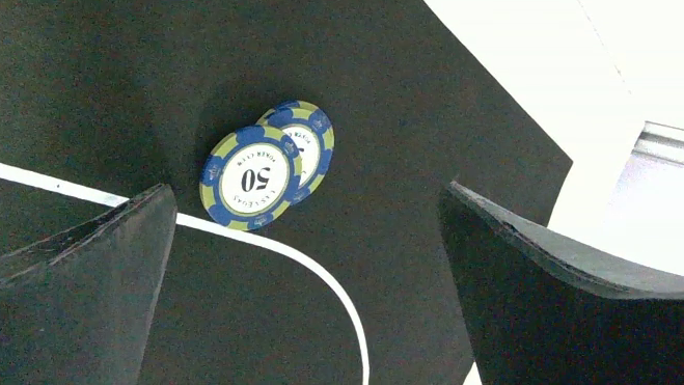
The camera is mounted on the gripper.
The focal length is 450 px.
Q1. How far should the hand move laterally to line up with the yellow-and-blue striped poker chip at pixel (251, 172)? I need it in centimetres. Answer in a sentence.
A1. Compared with the fingertips, the yellow-and-blue striped poker chip at pixel (251, 172) sits off to the side by 1.9 cm left.

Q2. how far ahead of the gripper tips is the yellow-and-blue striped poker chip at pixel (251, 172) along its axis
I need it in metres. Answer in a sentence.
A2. To be level with the yellow-and-blue striped poker chip at pixel (251, 172), the gripper must still advance 0.011 m.

